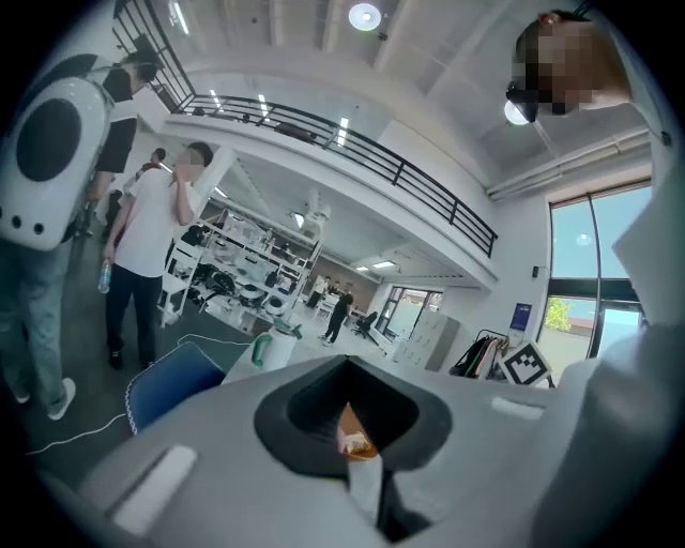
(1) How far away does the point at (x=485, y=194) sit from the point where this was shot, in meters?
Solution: Approximately 2.944 meters.
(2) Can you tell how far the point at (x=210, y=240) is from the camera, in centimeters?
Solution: 191.1 centimeters, roughly.
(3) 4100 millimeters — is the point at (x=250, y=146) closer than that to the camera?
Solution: Yes.
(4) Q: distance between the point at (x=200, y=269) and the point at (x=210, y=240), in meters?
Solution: Straight line: 0.449 meters.
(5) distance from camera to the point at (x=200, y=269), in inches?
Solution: It's roughly 75.5 inches from the lens.
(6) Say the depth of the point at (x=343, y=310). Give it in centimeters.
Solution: That's 393.5 centimeters.
